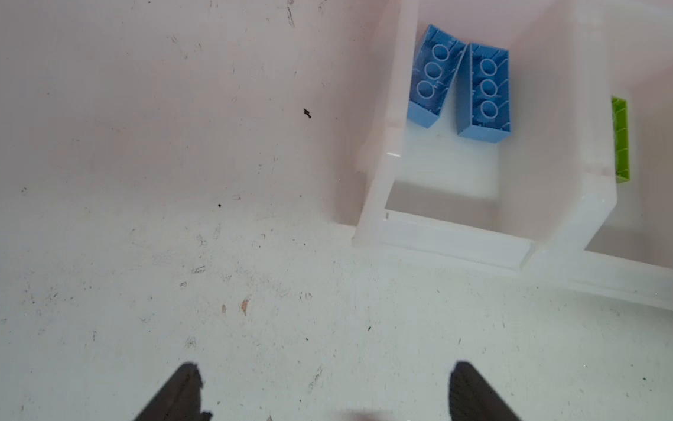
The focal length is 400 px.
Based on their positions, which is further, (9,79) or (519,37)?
(519,37)

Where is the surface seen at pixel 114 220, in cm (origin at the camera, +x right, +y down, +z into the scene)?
(-13.7, 0.5, 24.3)

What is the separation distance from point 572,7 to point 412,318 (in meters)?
0.21

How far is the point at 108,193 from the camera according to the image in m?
0.24

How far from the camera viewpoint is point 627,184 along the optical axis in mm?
319

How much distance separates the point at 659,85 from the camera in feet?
1.02

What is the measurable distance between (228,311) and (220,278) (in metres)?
0.02

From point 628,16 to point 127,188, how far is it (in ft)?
1.14

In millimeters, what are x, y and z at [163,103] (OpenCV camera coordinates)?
(-117, -68, 260)

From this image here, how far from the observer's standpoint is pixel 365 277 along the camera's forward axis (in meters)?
0.27

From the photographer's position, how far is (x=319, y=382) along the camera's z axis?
0.828 ft

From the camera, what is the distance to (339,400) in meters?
0.25

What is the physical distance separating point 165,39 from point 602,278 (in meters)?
0.33

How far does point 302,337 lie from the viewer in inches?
10.02

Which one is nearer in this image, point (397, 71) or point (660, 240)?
point (397, 71)

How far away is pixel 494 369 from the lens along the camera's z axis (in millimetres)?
275

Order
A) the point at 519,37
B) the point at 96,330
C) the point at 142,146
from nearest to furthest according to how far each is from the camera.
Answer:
the point at 96,330 < the point at 142,146 < the point at 519,37

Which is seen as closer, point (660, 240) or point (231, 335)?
point (231, 335)

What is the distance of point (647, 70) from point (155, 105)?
372mm

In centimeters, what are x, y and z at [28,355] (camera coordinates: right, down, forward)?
(-17.0, 7.4, 22.4)

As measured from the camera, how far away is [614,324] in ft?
0.98

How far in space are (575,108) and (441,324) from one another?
14.9cm

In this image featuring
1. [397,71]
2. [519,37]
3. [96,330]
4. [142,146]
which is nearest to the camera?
[397,71]
